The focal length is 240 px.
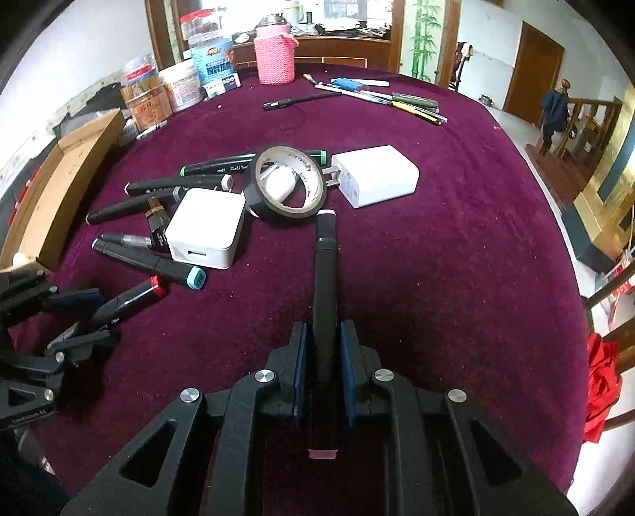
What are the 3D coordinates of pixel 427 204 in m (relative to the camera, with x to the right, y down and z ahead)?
(0.091, -0.054, 0.185)

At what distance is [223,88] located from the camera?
1.273ft

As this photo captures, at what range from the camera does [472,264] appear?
151mm

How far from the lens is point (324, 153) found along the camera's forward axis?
0.681ft

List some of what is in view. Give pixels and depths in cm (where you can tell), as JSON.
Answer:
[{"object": "tape roll", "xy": [286, 183], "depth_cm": 17.6}, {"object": "white charger", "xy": [206, 230], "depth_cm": 14.1}, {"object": "pink knitted holder", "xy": [275, 56]}]

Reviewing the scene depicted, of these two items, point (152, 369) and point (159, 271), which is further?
point (159, 271)

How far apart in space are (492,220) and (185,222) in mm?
245

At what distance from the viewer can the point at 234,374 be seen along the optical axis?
0.382ft

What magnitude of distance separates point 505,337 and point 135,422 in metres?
0.24

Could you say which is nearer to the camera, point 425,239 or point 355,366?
point 355,366

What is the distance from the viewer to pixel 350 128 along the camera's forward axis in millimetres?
267

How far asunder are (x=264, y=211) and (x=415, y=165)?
165 mm

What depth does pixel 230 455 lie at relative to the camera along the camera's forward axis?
0.145 feet

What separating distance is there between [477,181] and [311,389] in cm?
24.9

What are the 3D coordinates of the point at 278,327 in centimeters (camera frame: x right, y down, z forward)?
(-2.3, 3.2, 13.2)

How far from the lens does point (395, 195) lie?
183 millimetres

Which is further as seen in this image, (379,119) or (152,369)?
(379,119)

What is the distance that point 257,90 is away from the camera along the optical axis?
1.290 feet
